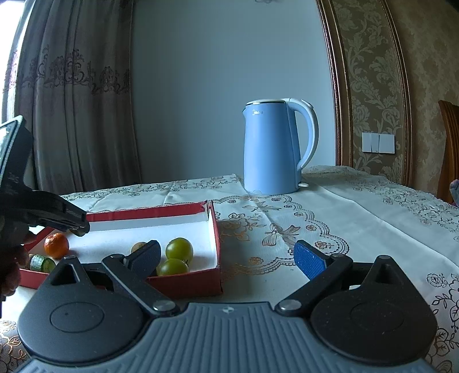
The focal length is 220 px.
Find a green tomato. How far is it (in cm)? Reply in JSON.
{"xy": [179, 248], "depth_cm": 23.9}
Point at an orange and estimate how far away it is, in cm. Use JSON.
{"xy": [56, 244], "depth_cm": 23.9}
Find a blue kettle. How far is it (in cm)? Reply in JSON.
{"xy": [273, 161], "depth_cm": 48.5}
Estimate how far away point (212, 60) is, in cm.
105.6
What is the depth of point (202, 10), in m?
0.968
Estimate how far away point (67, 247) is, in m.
0.257
